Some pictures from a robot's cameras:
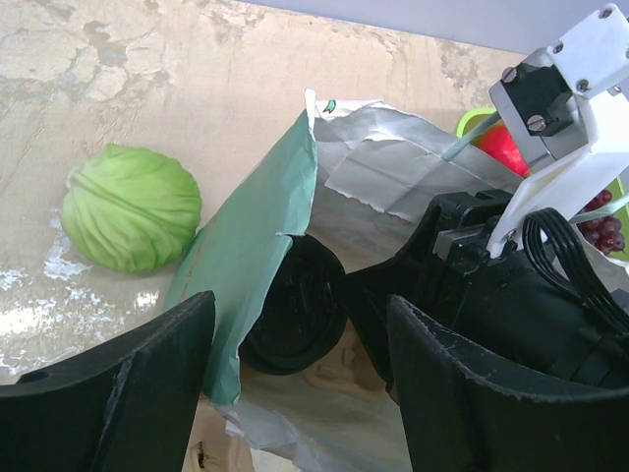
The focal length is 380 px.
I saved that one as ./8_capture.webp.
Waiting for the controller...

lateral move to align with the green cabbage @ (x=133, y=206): Left: 12.3 centimeters.
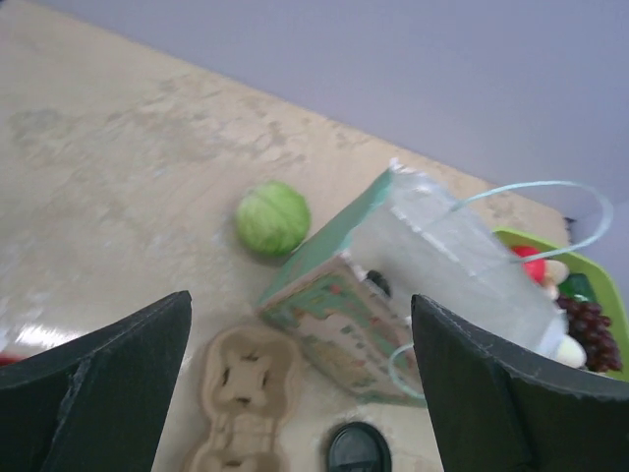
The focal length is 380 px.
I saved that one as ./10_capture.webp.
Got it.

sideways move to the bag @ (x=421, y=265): Right: 12.0 centimeters.
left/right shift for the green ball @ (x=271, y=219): Left: 5.0 centimeters.
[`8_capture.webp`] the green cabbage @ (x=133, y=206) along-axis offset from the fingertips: 11.6 centimeters.
